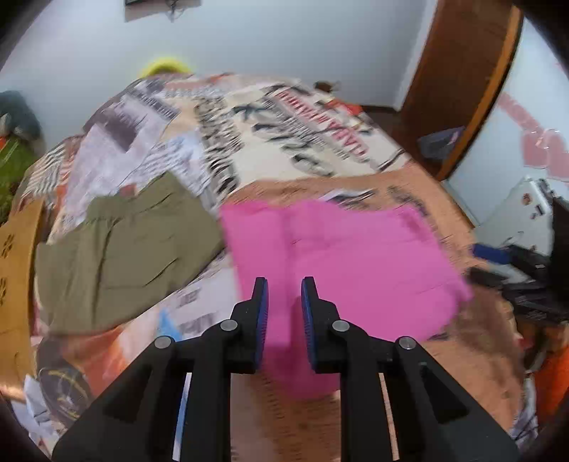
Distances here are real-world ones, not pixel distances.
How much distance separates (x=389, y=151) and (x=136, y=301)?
1.576 ft

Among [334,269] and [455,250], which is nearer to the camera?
[334,269]

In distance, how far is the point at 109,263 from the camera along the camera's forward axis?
217 millimetres

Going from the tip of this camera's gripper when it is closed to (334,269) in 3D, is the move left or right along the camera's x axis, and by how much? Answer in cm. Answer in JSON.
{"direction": "right", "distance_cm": 4.1}

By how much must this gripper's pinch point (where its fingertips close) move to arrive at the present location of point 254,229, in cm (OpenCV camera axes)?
(-2.6, -3.6, 6.0)

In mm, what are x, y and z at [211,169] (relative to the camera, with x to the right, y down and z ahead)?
(-113, -93, 313)

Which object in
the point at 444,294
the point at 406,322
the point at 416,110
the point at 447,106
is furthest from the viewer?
the point at 416,110

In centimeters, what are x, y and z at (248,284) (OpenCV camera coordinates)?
(-2.9, 4.2, 16.4)

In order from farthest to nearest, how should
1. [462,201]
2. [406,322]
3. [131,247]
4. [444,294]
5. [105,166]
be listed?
[462,201], [105,166], [131,247], [444,294], [406,322]

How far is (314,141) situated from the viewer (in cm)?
36.1

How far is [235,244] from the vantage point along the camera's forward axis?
0.599 feet

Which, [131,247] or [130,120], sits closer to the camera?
[131,247]

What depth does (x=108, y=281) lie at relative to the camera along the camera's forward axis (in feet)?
0.676

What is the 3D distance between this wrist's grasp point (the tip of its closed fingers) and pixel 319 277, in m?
0.050

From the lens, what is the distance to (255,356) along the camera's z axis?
66mm

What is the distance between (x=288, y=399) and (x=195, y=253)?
0.195 metres

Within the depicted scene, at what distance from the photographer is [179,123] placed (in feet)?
1.175

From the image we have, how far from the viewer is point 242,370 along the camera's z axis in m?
0.064

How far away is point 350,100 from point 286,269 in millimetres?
1972

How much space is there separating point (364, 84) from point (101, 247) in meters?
2.085

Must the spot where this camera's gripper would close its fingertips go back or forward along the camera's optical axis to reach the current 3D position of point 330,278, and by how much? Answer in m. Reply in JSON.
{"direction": "forward", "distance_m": 0.042}

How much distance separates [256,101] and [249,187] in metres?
0.278

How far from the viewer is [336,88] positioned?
147.5 cm

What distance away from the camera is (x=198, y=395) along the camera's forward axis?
0.146 feet

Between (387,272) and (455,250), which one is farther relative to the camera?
(455,250)

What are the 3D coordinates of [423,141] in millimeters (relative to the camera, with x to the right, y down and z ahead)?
(1147, -732, 1443)

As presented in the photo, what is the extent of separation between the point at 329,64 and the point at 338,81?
193mm
